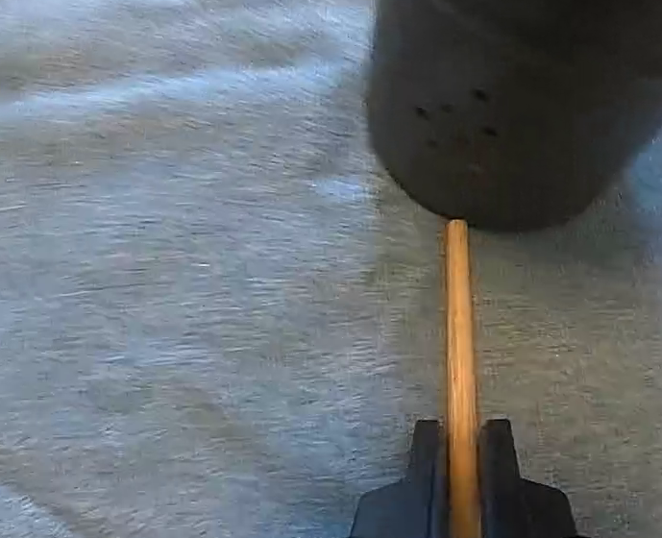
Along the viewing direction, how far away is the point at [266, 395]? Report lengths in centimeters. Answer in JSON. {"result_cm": 13.1}
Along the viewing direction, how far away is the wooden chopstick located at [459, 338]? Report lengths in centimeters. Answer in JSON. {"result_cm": 13.3}
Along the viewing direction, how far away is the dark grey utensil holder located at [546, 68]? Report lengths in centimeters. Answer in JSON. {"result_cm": 8.6}
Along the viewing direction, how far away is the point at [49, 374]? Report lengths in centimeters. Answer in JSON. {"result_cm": 13.4}
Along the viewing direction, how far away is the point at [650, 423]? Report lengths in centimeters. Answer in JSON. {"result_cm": 12.5}
